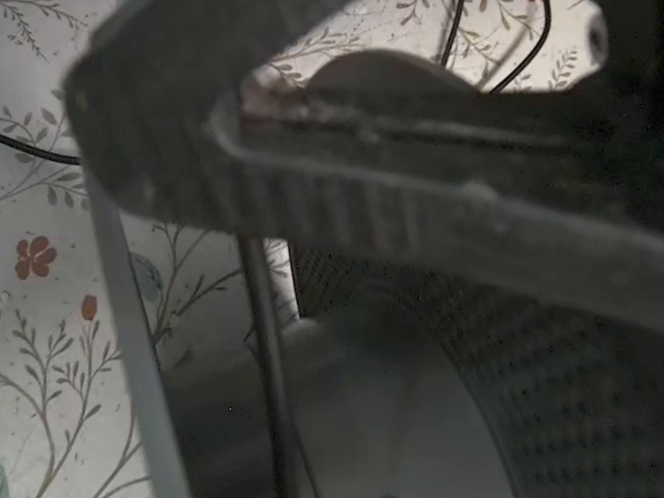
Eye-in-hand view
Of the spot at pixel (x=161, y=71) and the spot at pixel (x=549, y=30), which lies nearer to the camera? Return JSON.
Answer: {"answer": "spot at pixel (x=161, y=71)"}
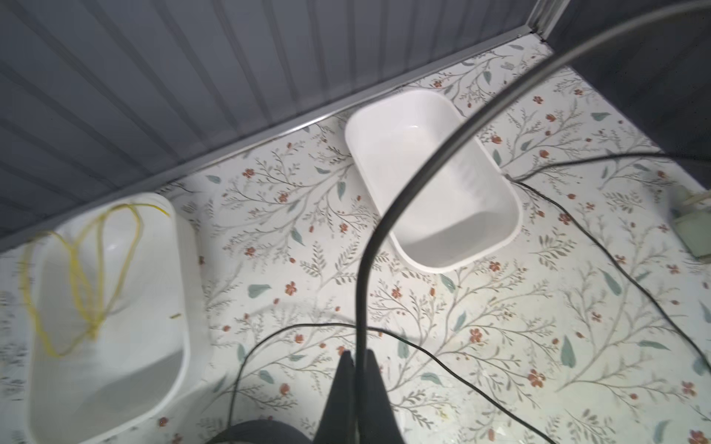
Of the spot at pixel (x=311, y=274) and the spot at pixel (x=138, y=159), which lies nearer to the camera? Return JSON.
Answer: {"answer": "spot at pixel (x=311, y=274)"}
